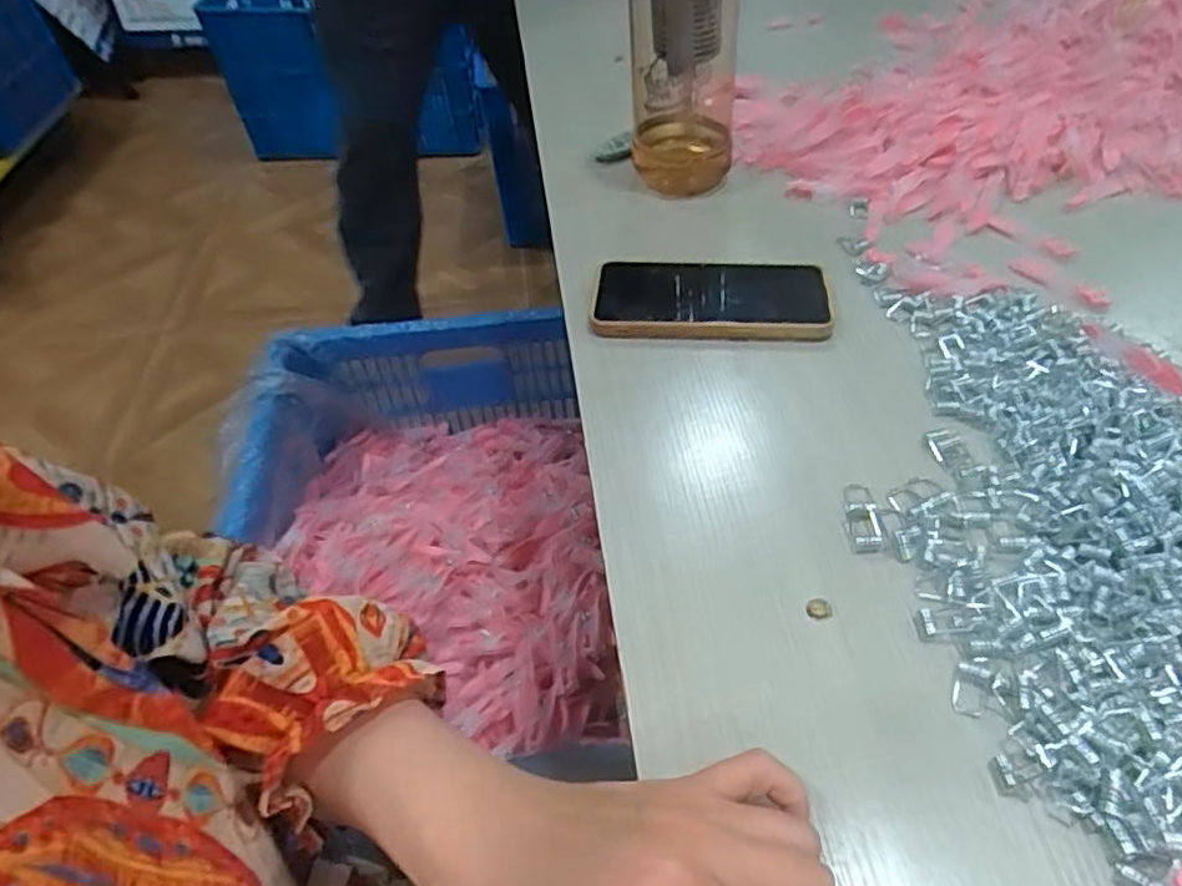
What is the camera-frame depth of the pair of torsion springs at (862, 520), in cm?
38.2
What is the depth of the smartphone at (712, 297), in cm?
50.1
